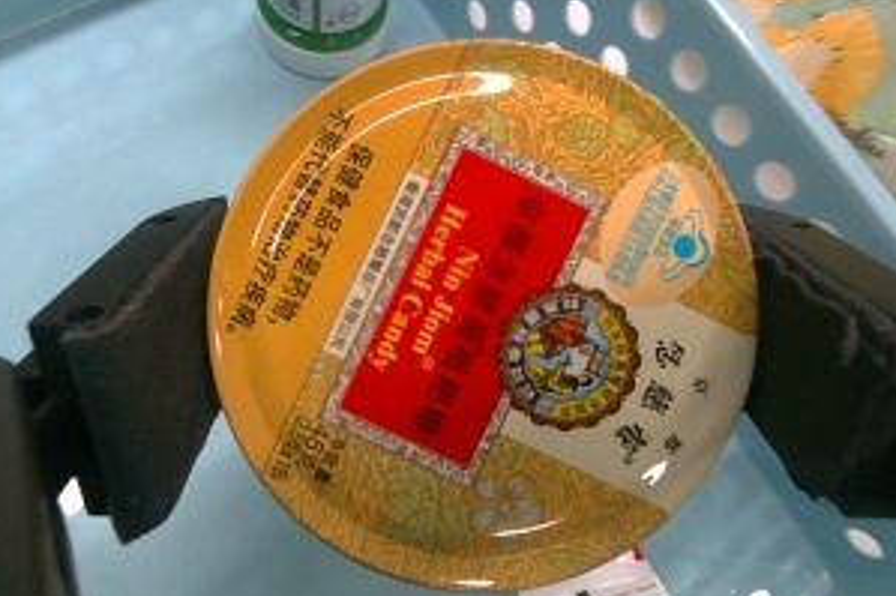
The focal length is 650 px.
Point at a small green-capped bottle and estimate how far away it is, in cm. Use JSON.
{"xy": [319, 1], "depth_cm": 17.7}
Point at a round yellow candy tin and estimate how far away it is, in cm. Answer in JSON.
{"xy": [483, 309], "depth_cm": 7.6}
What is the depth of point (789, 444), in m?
0.076
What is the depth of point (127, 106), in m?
0.195
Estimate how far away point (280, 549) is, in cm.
16.9
